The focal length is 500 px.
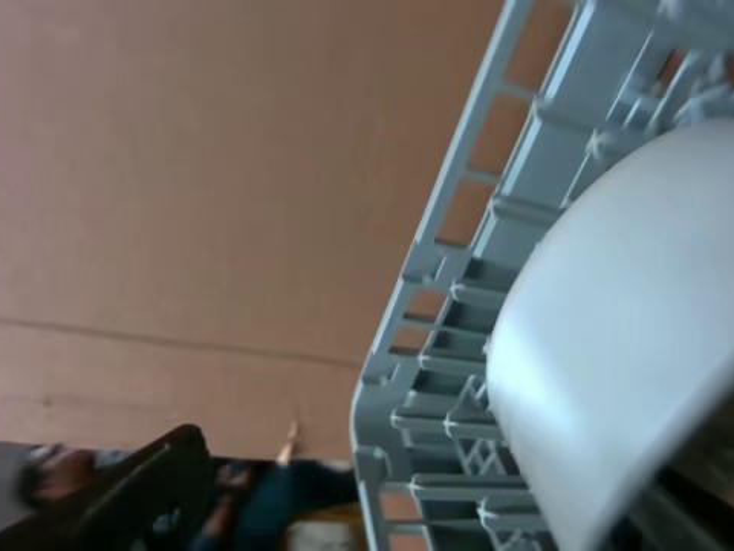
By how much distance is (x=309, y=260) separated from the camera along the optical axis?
45.3 centimetres

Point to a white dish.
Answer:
[673, 306]

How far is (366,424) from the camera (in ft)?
1.255

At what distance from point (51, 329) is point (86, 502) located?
17.36 inches

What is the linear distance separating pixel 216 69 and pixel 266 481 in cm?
144.3

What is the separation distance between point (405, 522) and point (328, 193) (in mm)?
259

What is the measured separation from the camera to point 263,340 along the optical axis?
486mm

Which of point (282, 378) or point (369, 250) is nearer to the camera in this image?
point (369, 250)

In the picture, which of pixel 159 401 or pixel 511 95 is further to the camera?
pixel 159 401

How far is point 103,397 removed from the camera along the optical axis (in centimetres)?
48.5

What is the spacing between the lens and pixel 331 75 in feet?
1.242

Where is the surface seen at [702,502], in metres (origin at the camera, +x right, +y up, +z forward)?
(0.045, -0.031, 0.063)

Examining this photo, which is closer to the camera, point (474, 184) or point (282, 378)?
point (474, 184)

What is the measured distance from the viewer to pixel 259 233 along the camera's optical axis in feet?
1.416

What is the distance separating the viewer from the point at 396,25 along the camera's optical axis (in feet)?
1.207

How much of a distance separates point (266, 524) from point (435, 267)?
1.450 m

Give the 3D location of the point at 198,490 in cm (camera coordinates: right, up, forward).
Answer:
(-3.1, -4.0, 9.4)

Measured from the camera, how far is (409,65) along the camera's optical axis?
15.10 inches
